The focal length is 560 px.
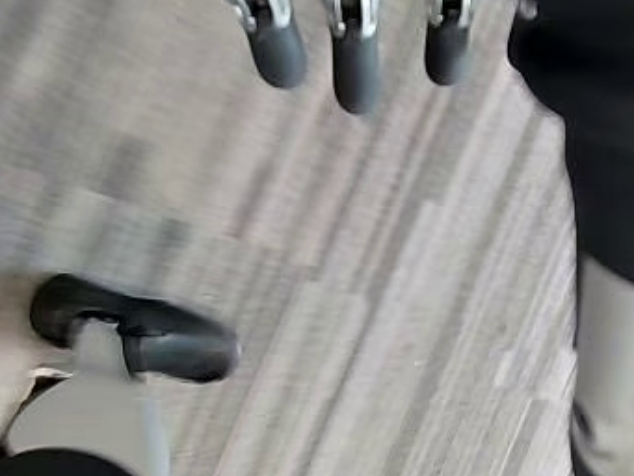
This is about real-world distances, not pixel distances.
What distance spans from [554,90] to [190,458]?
2.272 ft

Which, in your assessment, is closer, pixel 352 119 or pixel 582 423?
pixel 582 423

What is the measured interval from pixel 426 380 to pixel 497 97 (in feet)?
1.287

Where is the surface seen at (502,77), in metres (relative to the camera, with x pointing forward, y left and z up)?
(0.692, -0.242, 0.211)

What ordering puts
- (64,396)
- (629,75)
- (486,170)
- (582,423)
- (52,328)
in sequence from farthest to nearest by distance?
(486,170)
(52,328)
(64,396)
(582,423)
(629,75)

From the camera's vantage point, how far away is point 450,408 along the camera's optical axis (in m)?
0.791

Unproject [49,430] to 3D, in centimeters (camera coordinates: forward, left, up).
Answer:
(34.9, 14.2, -10.4)

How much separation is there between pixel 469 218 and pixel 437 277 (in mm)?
90

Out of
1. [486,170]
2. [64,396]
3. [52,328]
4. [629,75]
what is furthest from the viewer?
[486,170]

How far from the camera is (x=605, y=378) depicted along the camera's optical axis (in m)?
0.087

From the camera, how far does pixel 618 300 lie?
0.076 m

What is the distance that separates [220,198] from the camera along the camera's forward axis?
61.7 cm

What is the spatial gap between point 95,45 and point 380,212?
1.120 ft

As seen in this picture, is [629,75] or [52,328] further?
[52,328]

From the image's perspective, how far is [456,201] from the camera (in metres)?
0.714

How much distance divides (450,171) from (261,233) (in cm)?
25.1

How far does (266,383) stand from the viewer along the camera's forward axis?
0.693 metres

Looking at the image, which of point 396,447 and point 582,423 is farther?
point 396,447

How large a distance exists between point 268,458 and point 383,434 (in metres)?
0.152

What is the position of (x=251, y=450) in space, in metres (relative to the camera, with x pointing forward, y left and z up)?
(0.709, 0.071, -0.248)

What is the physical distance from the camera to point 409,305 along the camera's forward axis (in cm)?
72.9

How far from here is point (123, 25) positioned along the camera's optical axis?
55.2cm

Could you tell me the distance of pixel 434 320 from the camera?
74.7 centimetres
